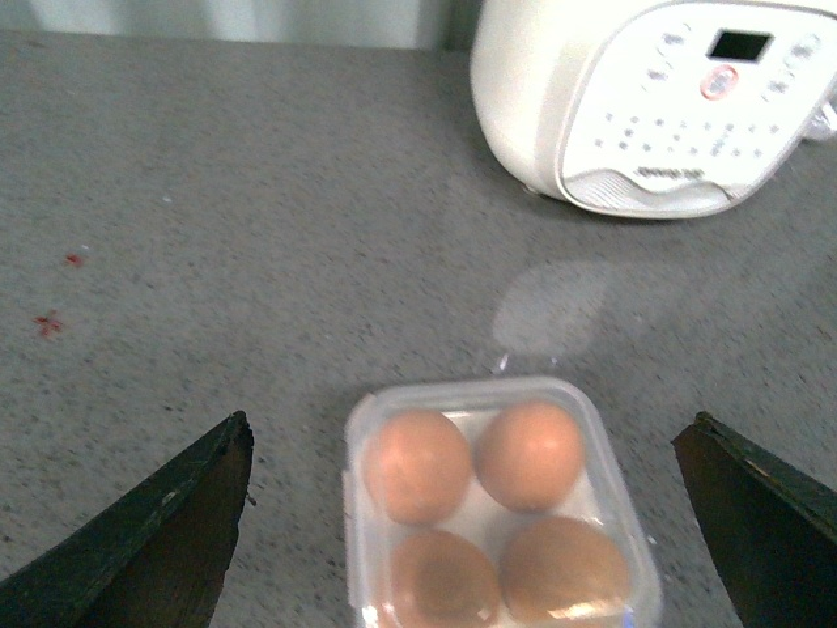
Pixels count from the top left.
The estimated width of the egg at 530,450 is 41 millimetres.
